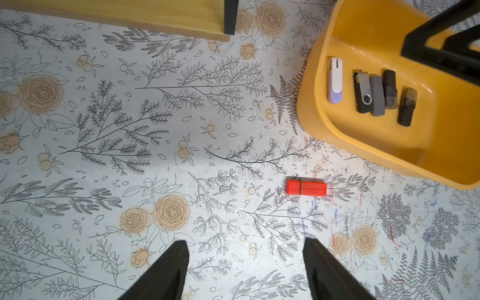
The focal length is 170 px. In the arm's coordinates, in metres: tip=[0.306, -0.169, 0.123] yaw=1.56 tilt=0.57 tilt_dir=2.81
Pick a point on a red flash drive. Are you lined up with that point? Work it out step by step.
Red flash drive: pixel (297, 188)
Spot straight below the gripper: (224, 201)
Offset right in the image ≈ 0.092 m
Offset up in the image ≈ 0.013 m
Image right, in the arm's axes = (cos(yaw), sin(yaw)) = (cos(1.56), sin(1.56)) = (0.011, 1.000)
Image up, in the arm's axes = (-sin(yaw), cos(yaw)) = (-1.000, 0.011)
Move = offset right × image right + offset up × image up = 0.092 × (0.011, 1.000) + 0.013 × (-1.000, 0.011) = (-0.012, 0.092) m
Goal = tip + move = (0.306, -0.169) + (-0.012, 0.092) = (0.294, -0.077) m
Length of the move = √((-0.012)² + 0.092²) = 0.093 m
Lined up (within 0.02 m)? 0.093 ≥ 0.02, so no
